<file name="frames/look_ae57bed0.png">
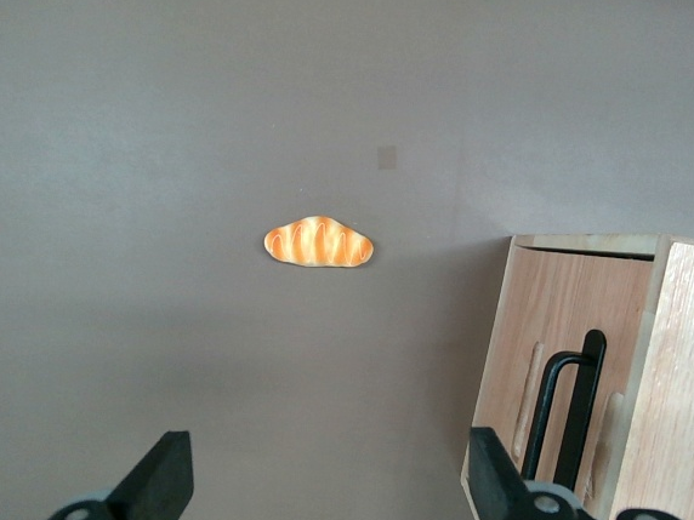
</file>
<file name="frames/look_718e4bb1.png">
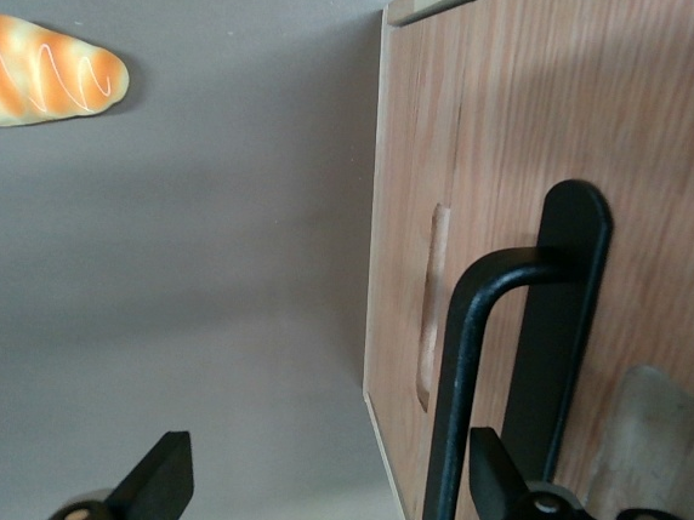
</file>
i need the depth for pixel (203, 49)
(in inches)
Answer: 13.1 inches.
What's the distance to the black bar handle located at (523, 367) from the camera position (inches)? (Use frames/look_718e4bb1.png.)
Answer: 6.3 inches.
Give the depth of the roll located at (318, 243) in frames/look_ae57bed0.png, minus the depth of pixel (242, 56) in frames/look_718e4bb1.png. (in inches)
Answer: 9.6 inches.
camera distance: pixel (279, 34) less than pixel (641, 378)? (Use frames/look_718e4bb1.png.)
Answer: No.
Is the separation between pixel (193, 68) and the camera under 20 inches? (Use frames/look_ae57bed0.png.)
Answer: No.
